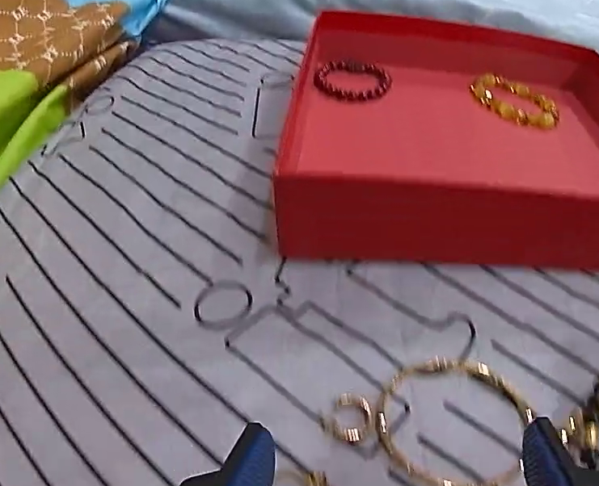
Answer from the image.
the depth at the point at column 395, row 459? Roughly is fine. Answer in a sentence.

From where the picture was taken, the point at column 395, row 459 is about 0.16 m away.

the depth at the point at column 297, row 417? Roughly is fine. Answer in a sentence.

From where the picture was taken, the point at column 297, row 417 is about 0.18 m away.

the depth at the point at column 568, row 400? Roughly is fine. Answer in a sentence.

From where the picture was taken, the point at column 568, row 400 is about 0.17 m away.

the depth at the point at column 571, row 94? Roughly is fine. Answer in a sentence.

From where the picture was taken, the point at column 571, row 94 is about 0.38 m away.

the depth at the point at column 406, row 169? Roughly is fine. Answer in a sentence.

From where the picture was taken, the point at column 406, row 169 is about 0.29 m away.

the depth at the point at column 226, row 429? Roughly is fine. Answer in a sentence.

From where the picture was taken, the point at column 226, row 429 is about 0.17 m away.

